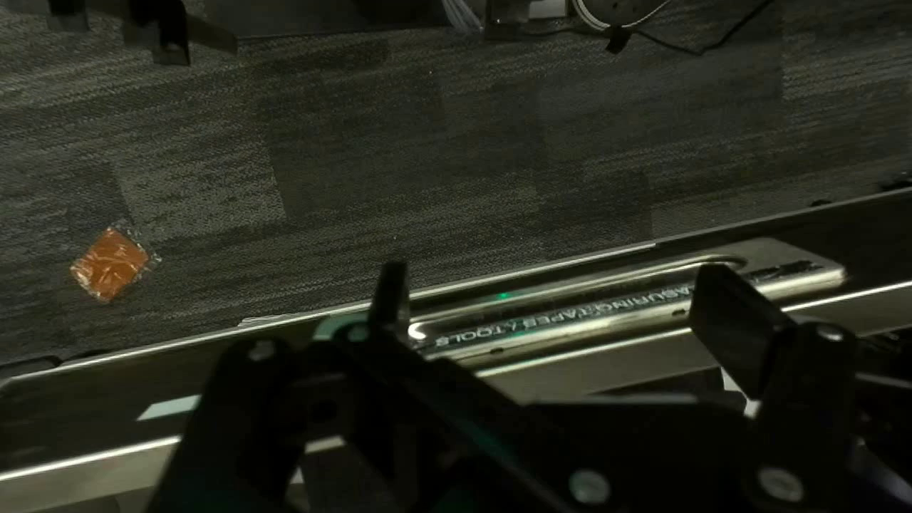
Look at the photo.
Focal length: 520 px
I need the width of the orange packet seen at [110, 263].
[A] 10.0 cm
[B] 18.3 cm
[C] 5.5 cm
[A] 10.0 cm
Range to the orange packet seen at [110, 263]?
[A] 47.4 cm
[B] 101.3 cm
[B] 101.3 cm
